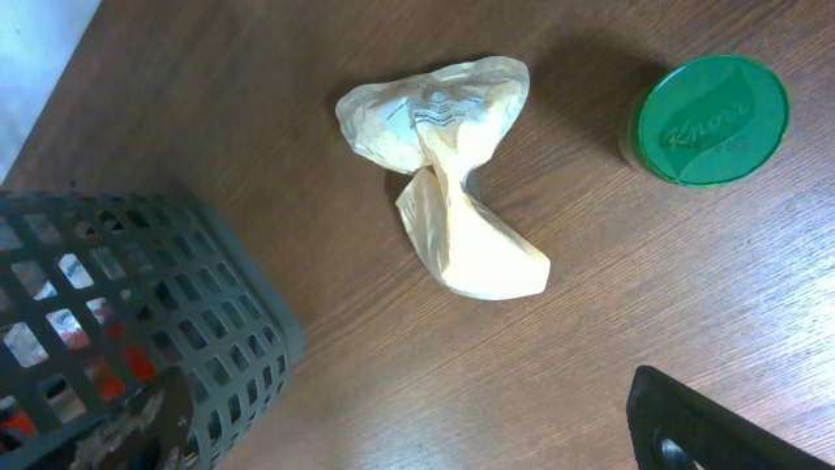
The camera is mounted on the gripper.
Which way should the camera turn, right or left, for the green-lidded jar to leave the frame before whatever is at the centre of the current view does? Answer: left
If the left half of the photo were blacked out, could you still see the green-lidded jar? Answer: yes
